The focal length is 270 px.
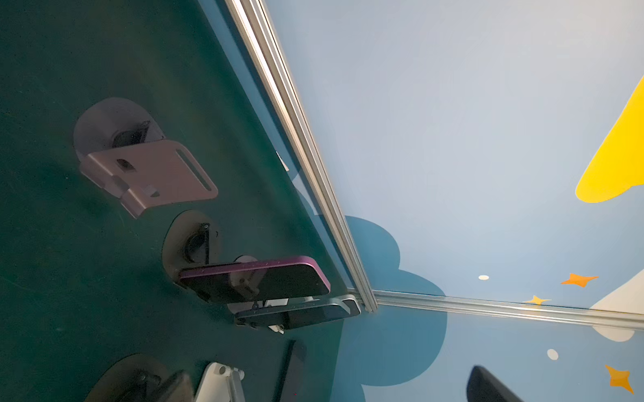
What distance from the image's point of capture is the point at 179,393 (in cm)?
7.9

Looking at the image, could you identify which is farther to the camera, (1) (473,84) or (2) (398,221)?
(2) (398,221)

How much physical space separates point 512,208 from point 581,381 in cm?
55.1

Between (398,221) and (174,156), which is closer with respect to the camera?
(174,156)

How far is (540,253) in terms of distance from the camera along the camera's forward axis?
1.858 feet

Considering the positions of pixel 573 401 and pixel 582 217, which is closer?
pixel 582 217

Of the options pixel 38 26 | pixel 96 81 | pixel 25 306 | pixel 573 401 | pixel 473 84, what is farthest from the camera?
pixel 573 401

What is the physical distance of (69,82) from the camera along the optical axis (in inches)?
8.96

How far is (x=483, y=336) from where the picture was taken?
30.09 inches

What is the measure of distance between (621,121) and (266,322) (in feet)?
1.700

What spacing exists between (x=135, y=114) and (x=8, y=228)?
129mm

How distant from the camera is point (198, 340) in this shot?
326 millimetres

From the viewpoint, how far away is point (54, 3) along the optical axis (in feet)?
0.731

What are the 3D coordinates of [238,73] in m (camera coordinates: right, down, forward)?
(-0.120, -0.168, 0.412)

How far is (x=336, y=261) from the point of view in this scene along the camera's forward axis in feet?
2.540

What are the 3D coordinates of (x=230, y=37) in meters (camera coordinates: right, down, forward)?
(-0.116, -0.193, 0.370)

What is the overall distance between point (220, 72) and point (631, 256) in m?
0.790

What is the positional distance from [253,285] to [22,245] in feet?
0.554

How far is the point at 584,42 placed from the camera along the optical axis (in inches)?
11.61

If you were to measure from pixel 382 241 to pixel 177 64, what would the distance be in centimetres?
53.1

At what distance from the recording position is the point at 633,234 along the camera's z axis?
0.461 m

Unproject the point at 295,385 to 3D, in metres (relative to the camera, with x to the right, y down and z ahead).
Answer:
(-0.053, 0.349, 0.527)

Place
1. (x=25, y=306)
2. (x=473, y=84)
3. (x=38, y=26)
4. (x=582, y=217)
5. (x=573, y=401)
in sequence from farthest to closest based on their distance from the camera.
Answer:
1. (x=573, y=401)
2. (x=582, y=217)
3. (x=473, y=84)
4. (x=38, y=26)
5. (x=25, y=306)
